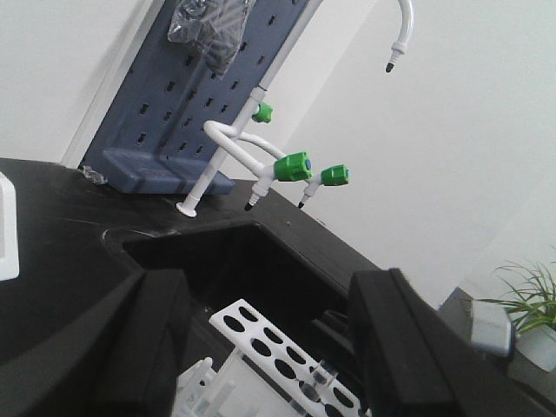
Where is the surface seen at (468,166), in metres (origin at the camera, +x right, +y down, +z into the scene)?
(0.618, -0.077, 1.326)

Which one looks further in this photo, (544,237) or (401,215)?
(544,237)

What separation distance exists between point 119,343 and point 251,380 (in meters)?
0.317

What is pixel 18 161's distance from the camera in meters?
0.645

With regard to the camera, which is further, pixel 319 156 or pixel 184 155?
pixel 319 156

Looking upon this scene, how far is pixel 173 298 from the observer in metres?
0.103

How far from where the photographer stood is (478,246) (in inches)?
52.40

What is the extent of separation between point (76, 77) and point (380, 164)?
101.9cm

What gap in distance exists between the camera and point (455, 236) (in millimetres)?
1350

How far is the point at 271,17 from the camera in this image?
0.907 meters

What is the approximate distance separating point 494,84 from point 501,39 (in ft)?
0.436

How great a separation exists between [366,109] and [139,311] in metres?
1.403

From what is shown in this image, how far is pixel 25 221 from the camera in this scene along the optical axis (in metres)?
0.527

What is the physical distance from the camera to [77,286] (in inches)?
18.78

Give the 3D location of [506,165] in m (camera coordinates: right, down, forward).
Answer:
(0.717, -0.077, 1.290)

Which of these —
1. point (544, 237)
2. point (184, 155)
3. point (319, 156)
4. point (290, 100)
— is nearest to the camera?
point (184, 155)

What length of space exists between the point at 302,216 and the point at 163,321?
1.308 meters

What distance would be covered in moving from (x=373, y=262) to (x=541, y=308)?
0.641m

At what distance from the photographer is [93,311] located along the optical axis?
3.72 inches

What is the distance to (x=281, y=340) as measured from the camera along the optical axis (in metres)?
0.429

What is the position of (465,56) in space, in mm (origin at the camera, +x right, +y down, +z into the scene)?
(598, -411, 1306)

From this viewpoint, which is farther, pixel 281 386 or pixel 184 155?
pixel 184 155

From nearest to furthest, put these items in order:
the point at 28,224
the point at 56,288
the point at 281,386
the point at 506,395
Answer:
the point at 506,395
the point at 281,386
the point at 56,288
the point at 28,224
